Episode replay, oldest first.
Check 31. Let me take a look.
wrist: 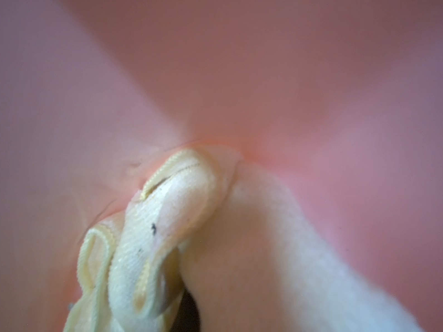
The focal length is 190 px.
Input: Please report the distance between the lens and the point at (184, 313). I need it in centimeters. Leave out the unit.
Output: 6.6
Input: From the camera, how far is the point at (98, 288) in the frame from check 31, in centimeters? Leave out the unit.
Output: 8.9
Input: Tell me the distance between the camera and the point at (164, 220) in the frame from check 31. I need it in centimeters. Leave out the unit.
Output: 8.2
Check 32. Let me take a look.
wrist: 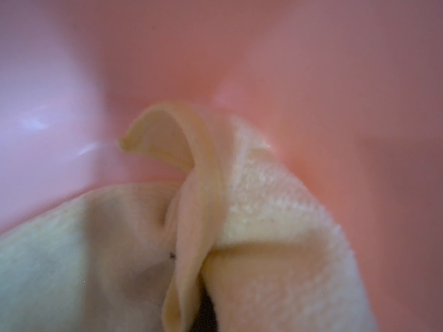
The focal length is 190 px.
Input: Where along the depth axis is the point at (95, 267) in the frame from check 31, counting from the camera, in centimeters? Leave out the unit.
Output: 9.5
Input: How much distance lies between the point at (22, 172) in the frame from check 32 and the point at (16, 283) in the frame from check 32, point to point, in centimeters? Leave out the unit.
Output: 4.9
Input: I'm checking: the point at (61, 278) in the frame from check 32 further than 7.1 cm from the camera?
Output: Yes
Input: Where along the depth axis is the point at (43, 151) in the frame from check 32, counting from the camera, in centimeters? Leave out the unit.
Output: 8.8
